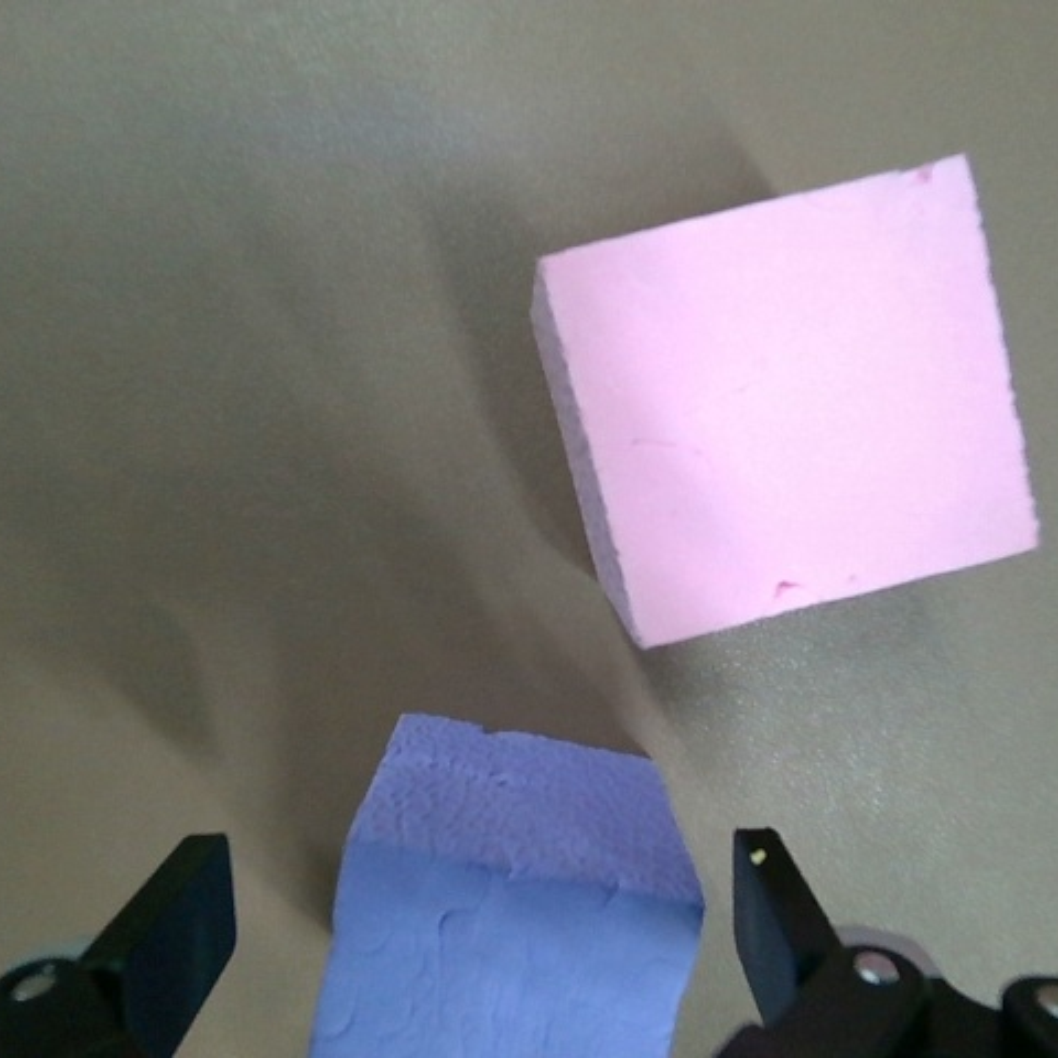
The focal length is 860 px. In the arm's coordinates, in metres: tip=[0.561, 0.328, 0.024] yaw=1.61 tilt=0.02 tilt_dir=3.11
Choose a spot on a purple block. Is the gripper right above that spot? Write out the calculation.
Purple block: pixel (514, 904)
Where the gripper would land: (484, 843)
Error right in the image: about 0.006 m
Error up in the image: about 0.006 m (measured parallel to the ground, though from here the point appears below the landing spot)
Image right, in the arm's axes = (cos(yaw), sin(yaw)) = (cos(1.61), sin(1.61)) = (-0.039, 0.999)
Image up, in the arm's axes = (-sin(yaw), cos(yaw)) = (-0.999, -0.039)
Move = error right * image right + error up * image up = 0.006 * (-0.039, 0.999) + 0.006 * (-0.999, -0.039) = (-0.006, 0.006) m
Goal = tip + move = (0.561, 0.328) + (-0.006, 0.006) = (0.555, 0.334) m
Distance to move = sqrt((-0.006)^2 + 0.006^2) = 0.008 m
Lined up (within 0.02 m)? 0.008 < 0.02, so yes
